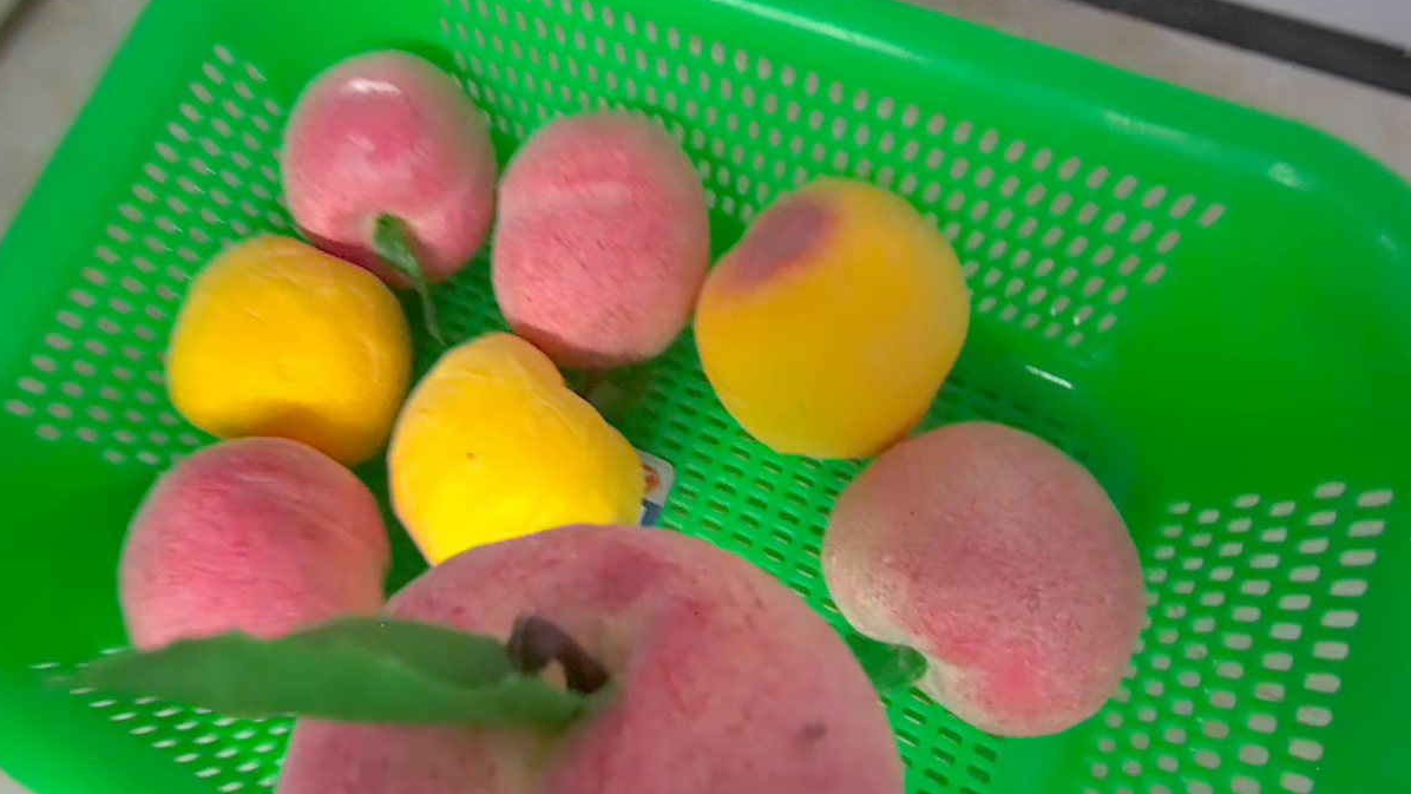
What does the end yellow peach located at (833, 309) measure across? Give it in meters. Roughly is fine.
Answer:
Best guess: 0.07m.
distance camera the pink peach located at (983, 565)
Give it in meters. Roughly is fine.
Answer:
Maybe 0.21m.
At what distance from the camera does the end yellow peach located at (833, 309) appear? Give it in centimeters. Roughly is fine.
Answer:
The depth is 22cm.
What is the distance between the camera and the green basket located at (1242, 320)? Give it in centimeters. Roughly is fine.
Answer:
Its depth is about 22cm.
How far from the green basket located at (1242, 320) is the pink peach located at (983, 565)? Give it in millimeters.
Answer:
About 105mm.
